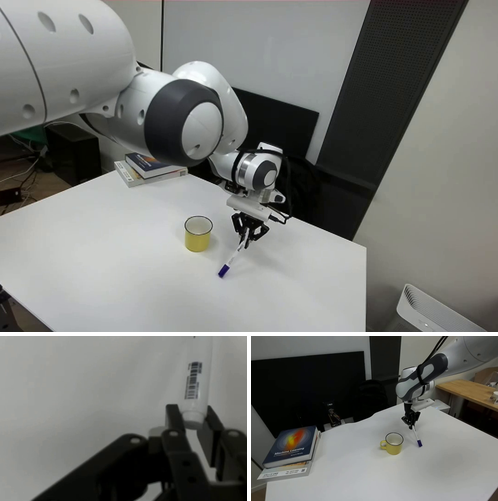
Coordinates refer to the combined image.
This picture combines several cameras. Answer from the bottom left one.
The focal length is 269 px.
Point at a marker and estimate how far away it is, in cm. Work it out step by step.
Location: (200, 350)
Endpoints: (187, 345), (212, 348)
Apparent size = sqrt((212 - 187)**2 + (348 - 345)**2) = 25 px
Actual size ~ 1.6 cm
Distance = focal length * actual size / apparent size = 269 * 1.6 / 25 = 17.2 cm
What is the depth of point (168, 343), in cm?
22.7
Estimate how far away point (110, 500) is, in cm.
10.2
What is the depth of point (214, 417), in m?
0.150
